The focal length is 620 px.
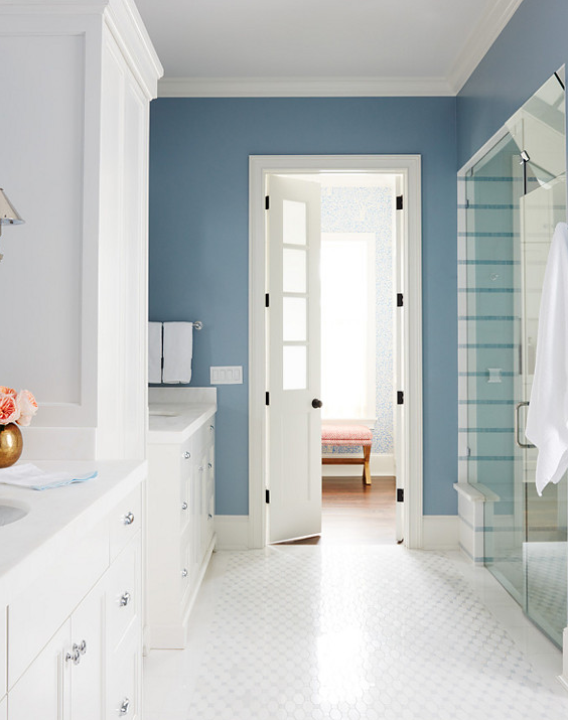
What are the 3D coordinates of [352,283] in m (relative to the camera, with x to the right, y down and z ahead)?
(0.64, -0.72, 5.82)

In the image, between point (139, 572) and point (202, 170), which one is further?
point (202, 170)

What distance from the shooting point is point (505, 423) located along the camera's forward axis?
305cm

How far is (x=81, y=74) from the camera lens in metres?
1.71

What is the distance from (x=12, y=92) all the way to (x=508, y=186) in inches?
87.0

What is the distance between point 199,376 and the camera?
12.4ft

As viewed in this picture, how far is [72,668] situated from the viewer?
3.84 feet

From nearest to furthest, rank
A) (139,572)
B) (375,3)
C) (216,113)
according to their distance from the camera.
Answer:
(139,572) < (375,3) < (216,113)

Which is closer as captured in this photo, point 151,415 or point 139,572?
point 139,572

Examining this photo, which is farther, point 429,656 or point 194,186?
point 194,186

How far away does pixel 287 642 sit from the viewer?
2555 mm

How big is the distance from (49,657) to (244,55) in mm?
3200

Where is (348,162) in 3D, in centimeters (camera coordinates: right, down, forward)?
(39, -119, 374)

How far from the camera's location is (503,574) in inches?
121

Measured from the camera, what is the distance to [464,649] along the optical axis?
2501 millimetres

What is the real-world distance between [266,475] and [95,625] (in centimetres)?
262

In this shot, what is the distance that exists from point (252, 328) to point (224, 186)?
0.88 m

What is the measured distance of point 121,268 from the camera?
202cm

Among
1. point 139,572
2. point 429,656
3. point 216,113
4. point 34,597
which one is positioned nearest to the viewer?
point 34,597

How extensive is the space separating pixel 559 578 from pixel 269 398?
6.43ft

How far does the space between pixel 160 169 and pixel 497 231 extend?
2.00m

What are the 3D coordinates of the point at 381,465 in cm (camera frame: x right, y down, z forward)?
(90, 98, 576)

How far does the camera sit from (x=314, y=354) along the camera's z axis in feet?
13.3
